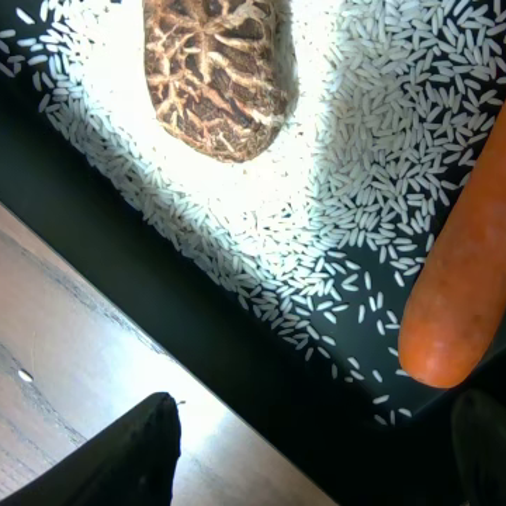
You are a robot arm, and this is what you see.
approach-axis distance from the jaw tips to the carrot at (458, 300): 0.052 m
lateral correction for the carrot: Right
